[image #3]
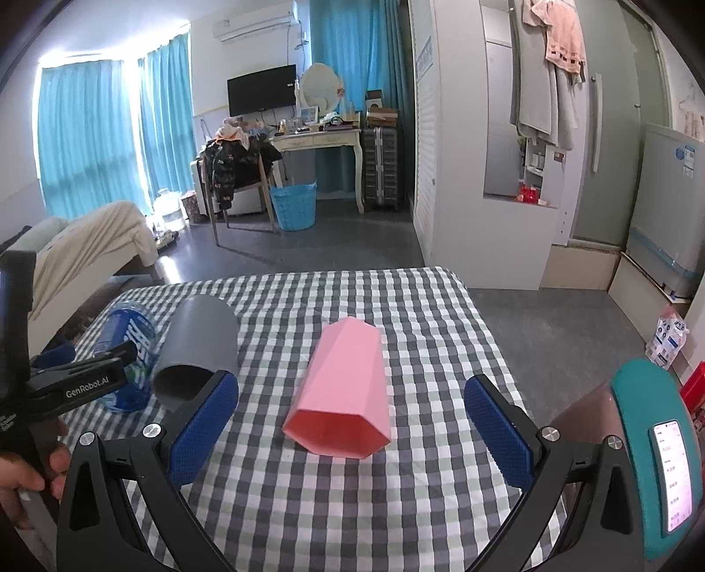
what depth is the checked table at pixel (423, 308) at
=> 31 cm
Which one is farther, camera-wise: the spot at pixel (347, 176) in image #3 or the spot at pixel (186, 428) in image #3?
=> the spot at pixel (347, 176) in image #3
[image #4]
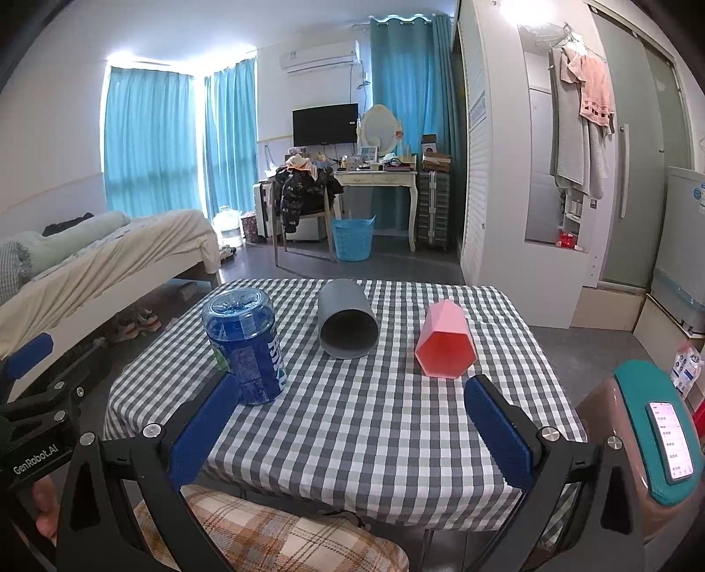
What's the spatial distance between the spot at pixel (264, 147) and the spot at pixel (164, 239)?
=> 212 cm
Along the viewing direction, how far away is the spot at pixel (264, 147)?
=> 279 cm
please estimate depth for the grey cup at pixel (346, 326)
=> 37 cm
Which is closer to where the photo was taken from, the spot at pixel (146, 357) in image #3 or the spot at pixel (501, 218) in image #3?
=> the spot at pixel (146, 357) in image #3
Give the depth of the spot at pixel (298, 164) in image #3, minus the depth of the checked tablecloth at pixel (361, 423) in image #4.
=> 213 cm
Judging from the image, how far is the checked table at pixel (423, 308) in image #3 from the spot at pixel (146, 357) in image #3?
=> 31 cm
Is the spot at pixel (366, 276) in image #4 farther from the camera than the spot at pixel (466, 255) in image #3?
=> yes
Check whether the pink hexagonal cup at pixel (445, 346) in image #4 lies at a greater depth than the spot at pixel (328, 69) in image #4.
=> no
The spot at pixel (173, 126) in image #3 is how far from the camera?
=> 227 cm
